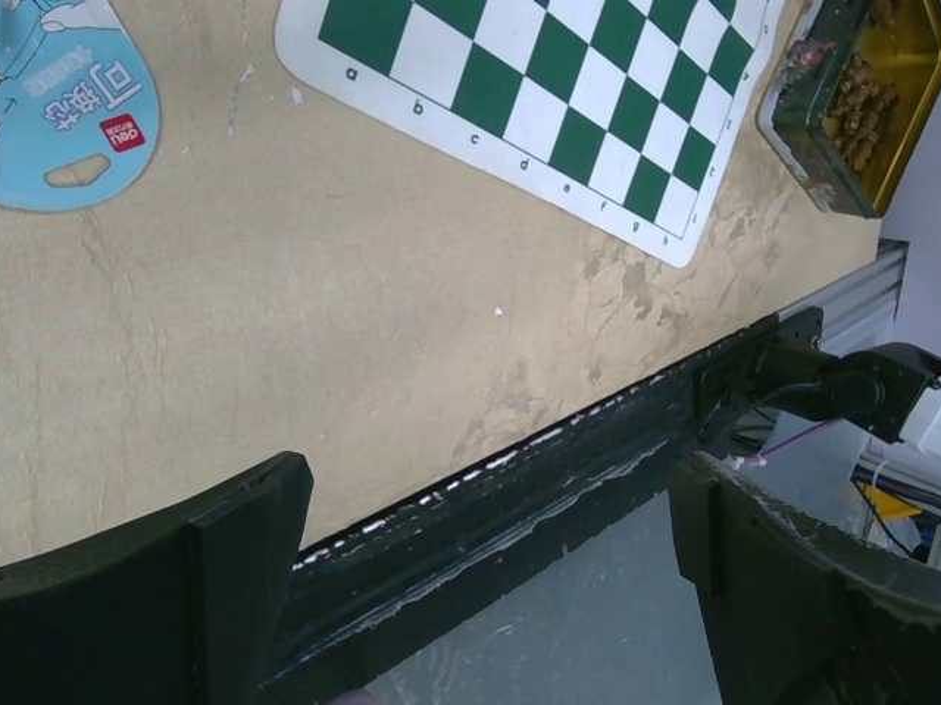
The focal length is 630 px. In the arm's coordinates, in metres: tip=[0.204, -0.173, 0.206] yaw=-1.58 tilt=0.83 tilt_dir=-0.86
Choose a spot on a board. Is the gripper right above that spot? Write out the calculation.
Board: pixel (582, 94)
Going straight down, the gripper lands at: (242, 307)
Error right in the image ≈ 0.208 m
Error up in the image ≈ 0.102 m
Image right, in the arm's axes = (cos(yaw), sin(yaw)) = (cos(-1.58), sin(-1.58)) = (-0.009, -1.000)
Image up, in the arm's axes = (-sin(yaw), cos(yaw)) = (1.000, -0.009)
Move = error right × image right + error up × image up = 0.208 × (-0.009, -1.000) + 0.102 × (1.000, -0.009) = (0.100, -0.209) m
Target = tip + move = (0.204, -0.173) + (0.100, -0.209) = (0.304, -0.382) m
Length of the move = √(0.100² + (-0.209)²) = 0.232 m
Lined up (within 0.02 m)? 0.232 ≥ 0.02, so no
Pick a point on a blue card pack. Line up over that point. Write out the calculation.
Blue card pack: pixel (28, 109)
Going straight down, the gripper lands at: (242, 307)
Error right in the image ≈ -0.064 m
Error up in the image ≈ 0.083 m
Image right, in the arm's axes = (cos(yaw), sin(yaw)) = (cos(-1.58), sin(-1.58)) = (-0.009, -1.000)
Image up, in the arm's axes = (-sin(yaw), cos(yaw)) = (1.000, -0.009)
Move = error right × image right + error up × image up = -0.064 × (-0.009, -1.000) + 0.083 × (1.000, -0.009) = (0.084, 0.063) m
Target = tip + move = (0.204, -0.173) + (0.084, 0.063) = (0.288, -0.110) m
Length of the move = √(0.084² + 0.063²) = 0.105 m
Lined up to begin with (within 0.02 m)? 0.105 ≥ 0.02, so no
